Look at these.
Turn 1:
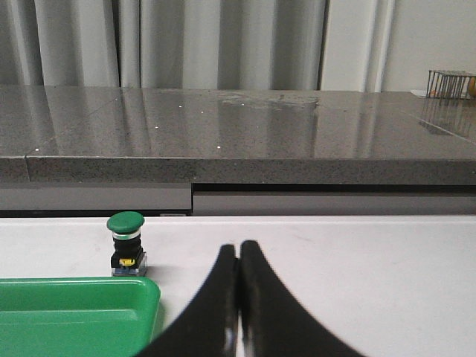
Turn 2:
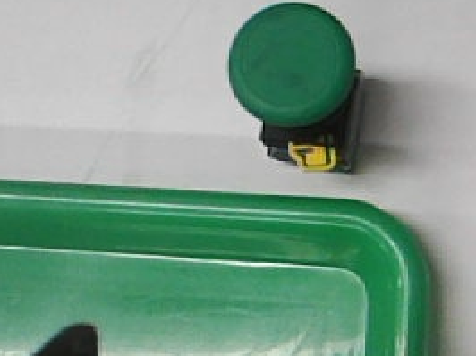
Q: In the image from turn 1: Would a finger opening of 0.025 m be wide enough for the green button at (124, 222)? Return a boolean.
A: false
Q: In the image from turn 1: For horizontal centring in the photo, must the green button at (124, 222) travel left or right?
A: right
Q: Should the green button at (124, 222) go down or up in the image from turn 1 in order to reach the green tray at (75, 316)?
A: down
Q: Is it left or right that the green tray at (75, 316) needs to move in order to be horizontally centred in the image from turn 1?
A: right
